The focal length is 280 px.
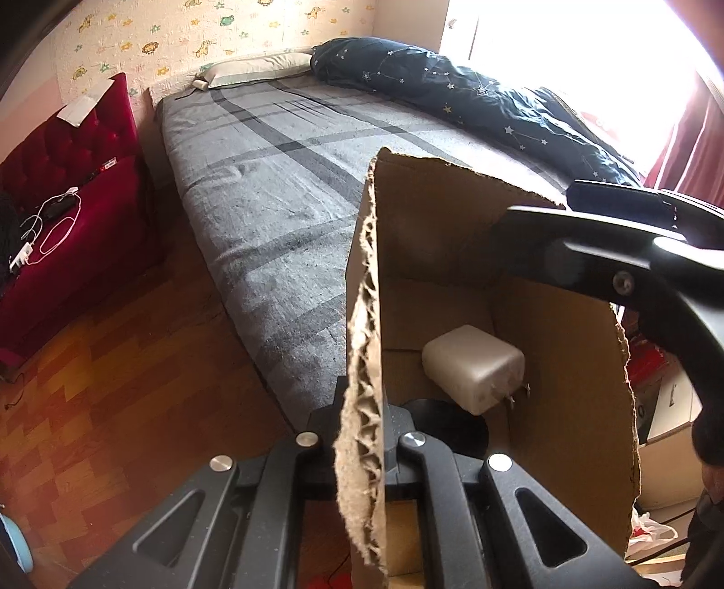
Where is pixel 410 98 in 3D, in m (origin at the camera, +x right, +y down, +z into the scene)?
(0.183, -0.743, 0.853)

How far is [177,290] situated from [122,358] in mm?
363

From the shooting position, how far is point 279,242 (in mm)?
334

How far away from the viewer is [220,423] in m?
0.70

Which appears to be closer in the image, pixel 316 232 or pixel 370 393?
pixel 370 393

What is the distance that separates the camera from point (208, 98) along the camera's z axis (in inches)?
33.53

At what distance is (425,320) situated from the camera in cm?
18.5

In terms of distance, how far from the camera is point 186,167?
0.48m

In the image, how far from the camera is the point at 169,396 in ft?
2.32

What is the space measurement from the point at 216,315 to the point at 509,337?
96.6 centimetres

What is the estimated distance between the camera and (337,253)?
0.33 metres

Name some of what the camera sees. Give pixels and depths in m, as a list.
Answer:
- cardboard box [452, 235]: 0.160 m

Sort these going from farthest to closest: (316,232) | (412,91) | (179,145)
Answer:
(412,91)
(179,145)
(316,232)

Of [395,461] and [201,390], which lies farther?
[201,390]

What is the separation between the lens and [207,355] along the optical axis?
0.81 m

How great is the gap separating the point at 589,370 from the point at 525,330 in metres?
0.06

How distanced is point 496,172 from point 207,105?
1059mm

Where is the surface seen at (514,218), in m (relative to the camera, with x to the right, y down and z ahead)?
(0.087, -0.045, 0.139)
